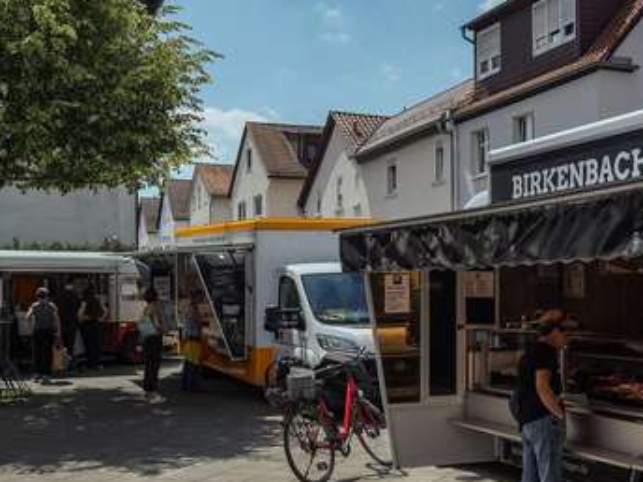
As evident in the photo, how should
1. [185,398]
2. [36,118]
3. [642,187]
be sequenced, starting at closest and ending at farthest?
[642,187] → [36,118] → [185,398]

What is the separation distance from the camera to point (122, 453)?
10.6m

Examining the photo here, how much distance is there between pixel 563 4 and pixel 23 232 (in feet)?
63.0

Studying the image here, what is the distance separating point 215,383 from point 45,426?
5.88 metres

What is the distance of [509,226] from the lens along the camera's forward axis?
5870 mm

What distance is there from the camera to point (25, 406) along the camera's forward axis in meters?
14.4

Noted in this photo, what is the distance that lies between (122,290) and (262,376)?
8624 millimetres

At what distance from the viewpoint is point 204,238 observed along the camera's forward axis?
16.6 metres

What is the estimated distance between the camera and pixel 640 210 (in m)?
4.60

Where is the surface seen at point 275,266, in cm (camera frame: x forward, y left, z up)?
(1474, 70, -40)

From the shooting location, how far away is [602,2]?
21734mm

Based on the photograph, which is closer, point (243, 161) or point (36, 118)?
point (36, 118)

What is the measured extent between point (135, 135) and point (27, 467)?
6067 mm

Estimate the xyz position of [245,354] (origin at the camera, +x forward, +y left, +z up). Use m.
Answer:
(15.12, 1.20, -1.81)

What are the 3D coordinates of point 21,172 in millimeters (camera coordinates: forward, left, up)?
(15002, 4595, 1034)

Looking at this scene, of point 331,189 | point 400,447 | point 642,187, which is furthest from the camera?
point 331,189

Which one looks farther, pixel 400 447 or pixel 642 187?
pixel 400 447

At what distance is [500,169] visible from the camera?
8613 millimetres

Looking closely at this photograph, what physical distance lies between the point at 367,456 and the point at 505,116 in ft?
50.1

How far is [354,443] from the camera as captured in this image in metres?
11.4

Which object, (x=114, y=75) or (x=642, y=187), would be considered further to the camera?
(x=114, y=75)

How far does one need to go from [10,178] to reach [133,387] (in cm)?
441

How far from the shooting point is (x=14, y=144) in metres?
13.7
